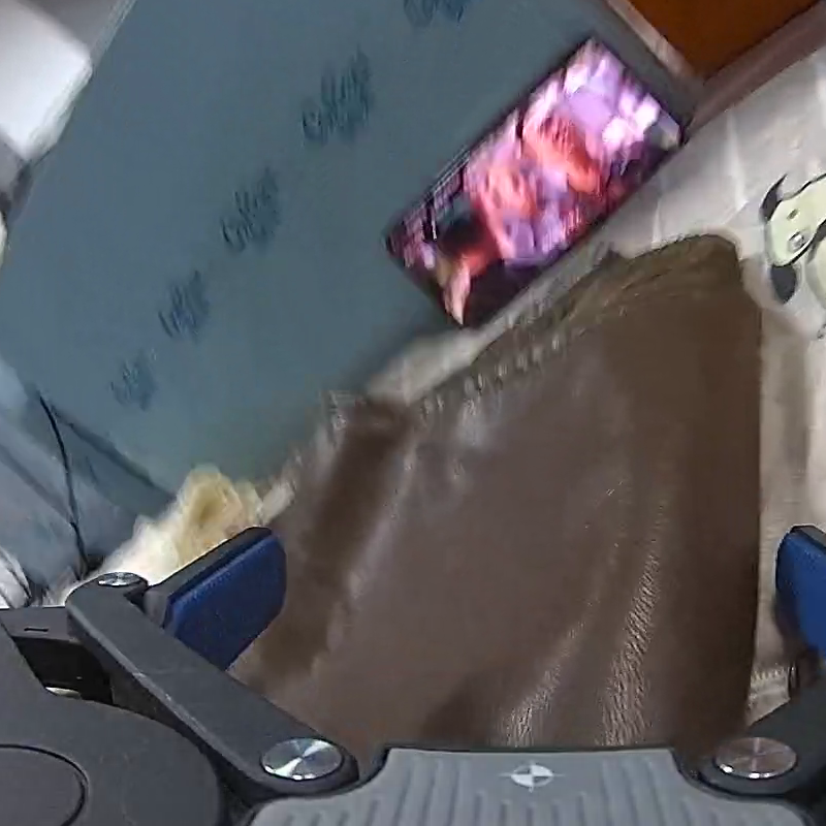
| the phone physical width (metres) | 0.07 |
